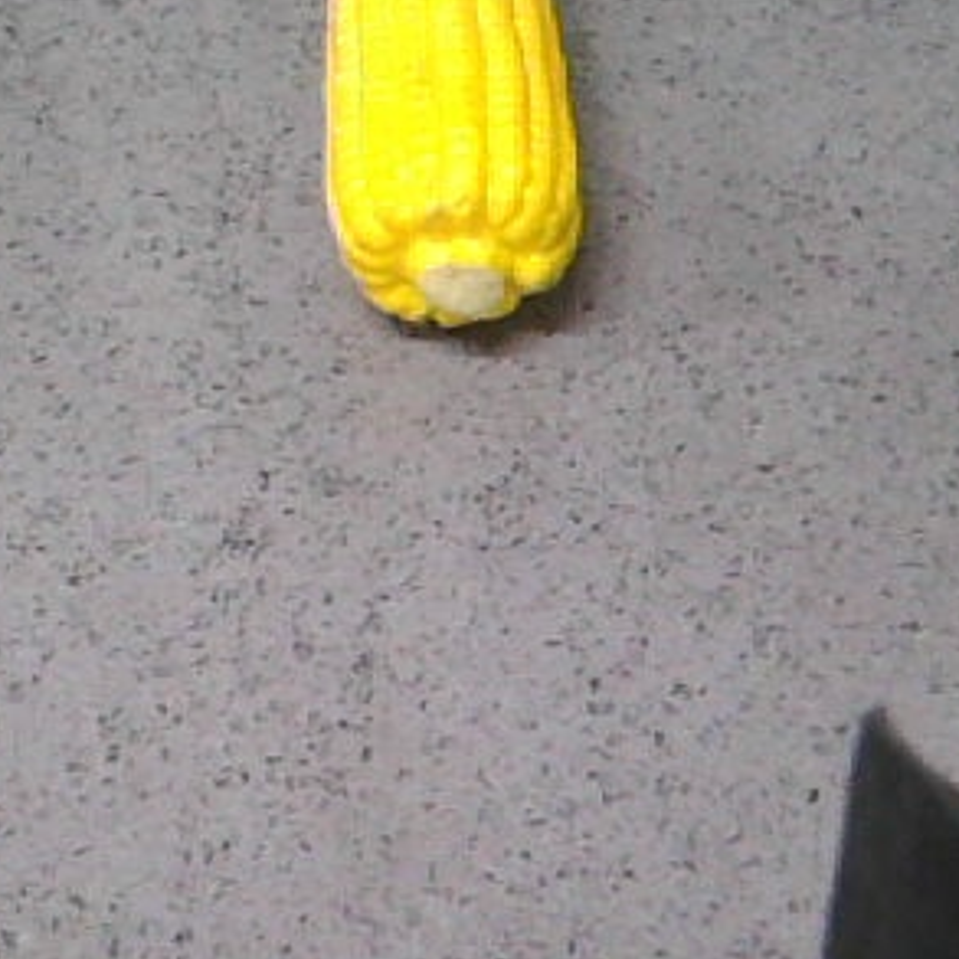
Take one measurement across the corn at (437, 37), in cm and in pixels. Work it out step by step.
Real span ≈ 5.0 cm
Edge pixels: (324, 45), (560, 30)
Apparent span = √((560 - 324)² + (45 - 30)²) = 236 px
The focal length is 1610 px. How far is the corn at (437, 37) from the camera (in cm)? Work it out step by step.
Depth = focal length × real span / apparent span = 1610 × 5.0 / 236 = 34.1 cm
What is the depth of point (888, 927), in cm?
10.4
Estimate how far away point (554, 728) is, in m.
0.286
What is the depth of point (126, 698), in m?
0.290
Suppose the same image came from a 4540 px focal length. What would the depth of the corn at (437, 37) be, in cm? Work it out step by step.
Depth = focal length × real span / apparent span = 4540 × 5.0 / 236 = 96.2 cm
